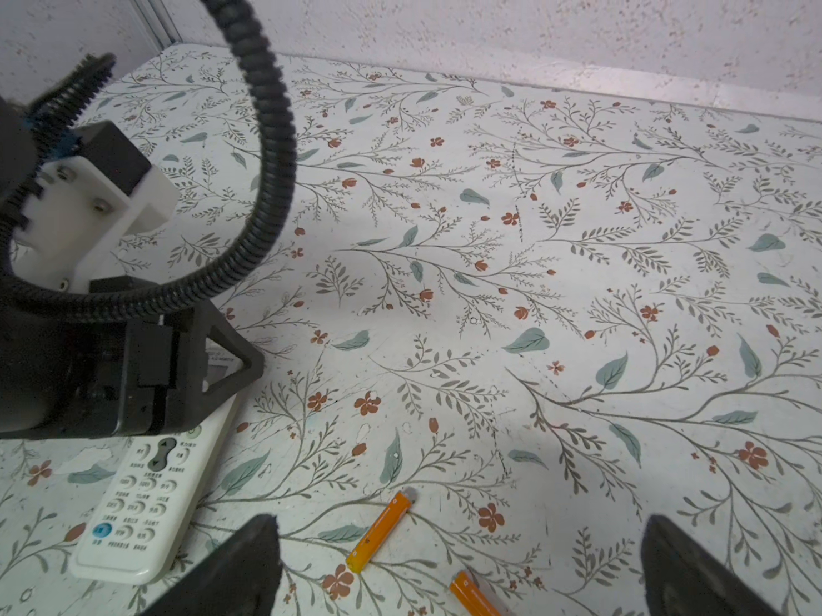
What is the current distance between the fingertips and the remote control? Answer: 21.6cm
